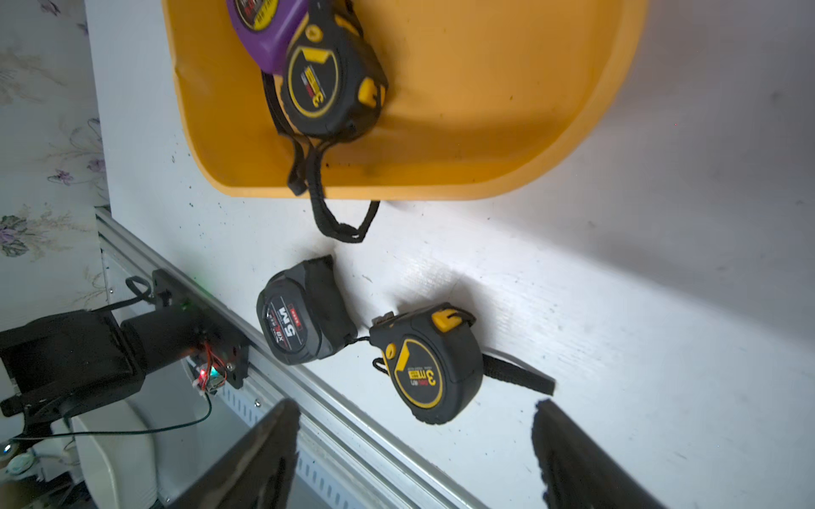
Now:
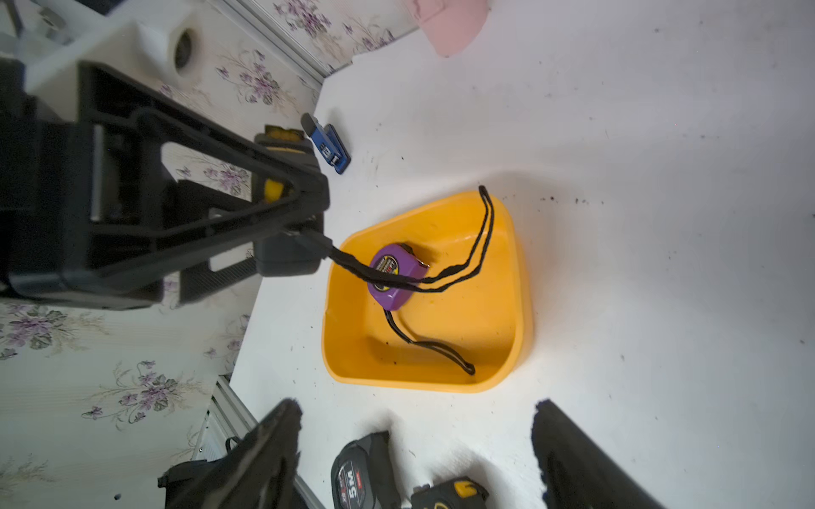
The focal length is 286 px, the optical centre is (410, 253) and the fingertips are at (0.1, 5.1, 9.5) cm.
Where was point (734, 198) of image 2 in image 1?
out of view
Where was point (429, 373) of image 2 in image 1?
[385, 174]
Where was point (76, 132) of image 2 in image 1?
out of view
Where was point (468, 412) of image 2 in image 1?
[449, 221]
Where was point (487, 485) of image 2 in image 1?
[474, 309]
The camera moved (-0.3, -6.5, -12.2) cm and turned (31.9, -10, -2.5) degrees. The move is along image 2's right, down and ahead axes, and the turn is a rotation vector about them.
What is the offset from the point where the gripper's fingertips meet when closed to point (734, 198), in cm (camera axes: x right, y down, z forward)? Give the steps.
In image 1: out of view, so can't triangulate
Depth ≈ 20.4 cm
Right of the camera ≈ 23.2 cm
Down from the camera ≈ -3.6 cm
Offset = (right, down, depth) - fingertips = (23.2, -3.6, 20.4) - (0.1, 5.1, 9.5) = (23.1, -8.7, 10.9) cm
Would closing now pinch that exact spot? no
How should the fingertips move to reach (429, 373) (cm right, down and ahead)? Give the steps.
In image 1: (385, 174)
Lens distortion: small, but non-square pixels can throw off triangulation
Depth ≈ 30.8 cm
Right of the camera ≈ 2.1 cm
Down from the camera ≈ 12.0 cm
Offset = (right, down, depth) - fingertips = (2.1, 12.0, 30.8) - (0.1, 5.1, 9.5) = (2.0, 6.9, 21.3) cm
Would closing now pinch that exact spot? no
